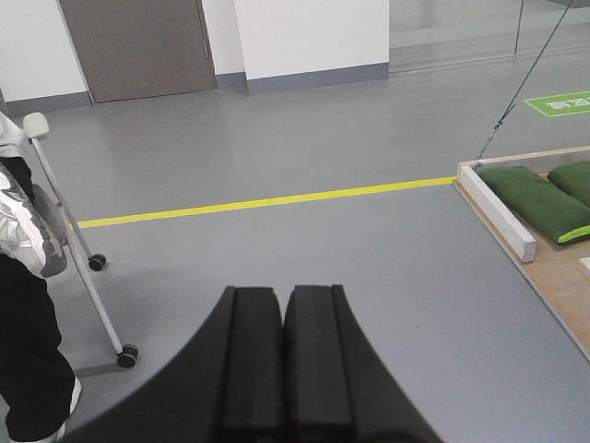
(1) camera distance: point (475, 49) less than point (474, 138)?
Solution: Nope
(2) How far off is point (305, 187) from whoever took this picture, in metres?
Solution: 2.03
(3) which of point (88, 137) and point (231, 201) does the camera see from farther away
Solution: point (88, 137)
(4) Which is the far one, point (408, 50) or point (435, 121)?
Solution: point (408, 50)
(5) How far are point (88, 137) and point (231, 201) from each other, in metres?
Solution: 1.42
